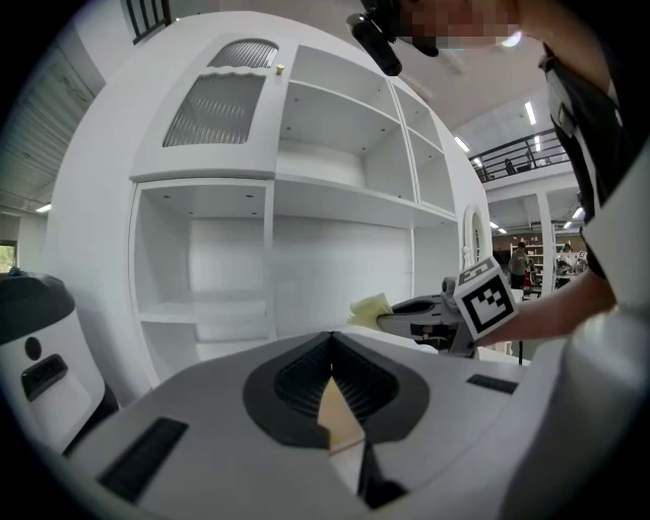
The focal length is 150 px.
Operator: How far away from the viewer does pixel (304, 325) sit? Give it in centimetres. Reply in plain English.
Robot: It's roughly 54.2 centimeters from the lens.
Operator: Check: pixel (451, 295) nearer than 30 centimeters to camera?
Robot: Yes
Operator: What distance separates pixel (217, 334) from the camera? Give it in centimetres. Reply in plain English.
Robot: It's 42.0 centimeters away.
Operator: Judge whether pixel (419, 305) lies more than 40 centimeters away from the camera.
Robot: No
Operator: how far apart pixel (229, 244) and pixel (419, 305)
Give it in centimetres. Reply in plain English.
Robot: Best guess: 53.2 centimeters.
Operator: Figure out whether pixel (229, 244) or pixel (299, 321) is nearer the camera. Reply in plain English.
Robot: Pixel (229, 244) is closest.
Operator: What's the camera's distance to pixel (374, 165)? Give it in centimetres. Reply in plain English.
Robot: I'd say 55.4 centimeters.
